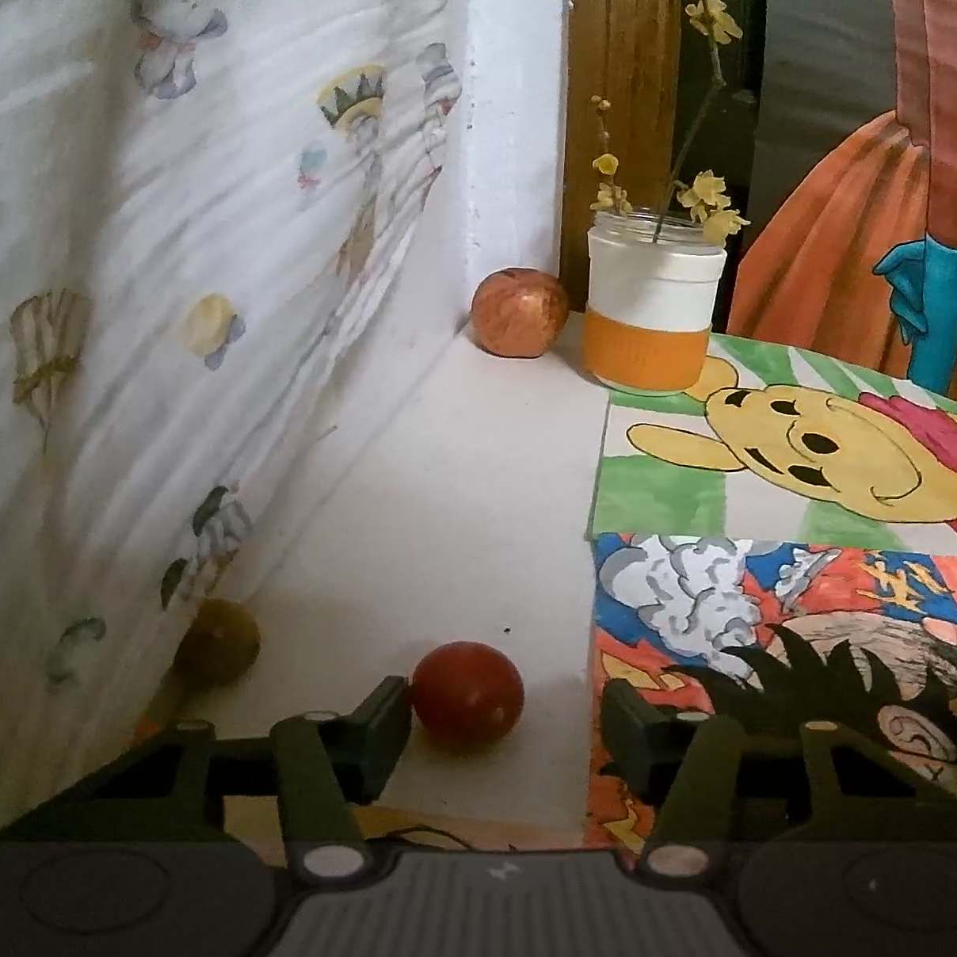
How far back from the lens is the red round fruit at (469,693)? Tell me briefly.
15.1 cm, roughly.
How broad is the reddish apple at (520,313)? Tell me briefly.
The reddish apple at (520,313): about 6.1 cm.
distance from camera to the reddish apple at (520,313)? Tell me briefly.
Approximately 34.5 cm.
